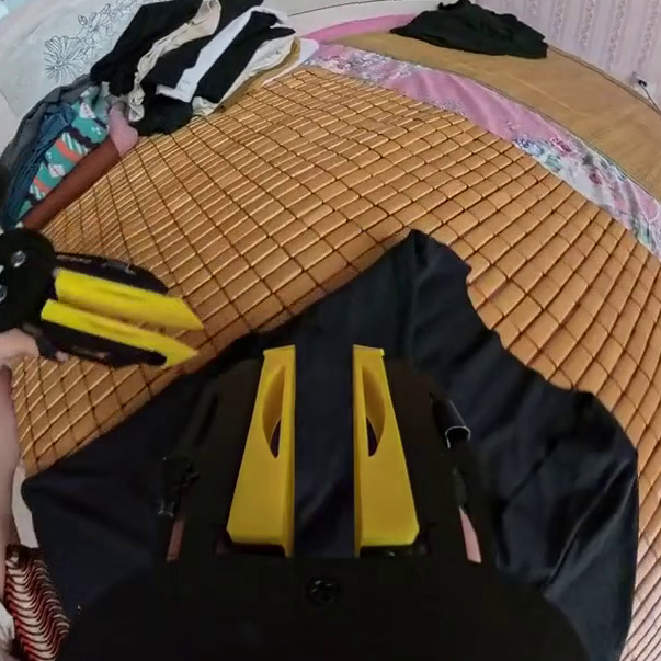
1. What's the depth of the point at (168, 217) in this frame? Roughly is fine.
15 in
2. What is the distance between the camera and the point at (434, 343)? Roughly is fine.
10 in
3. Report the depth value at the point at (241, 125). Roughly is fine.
19 in
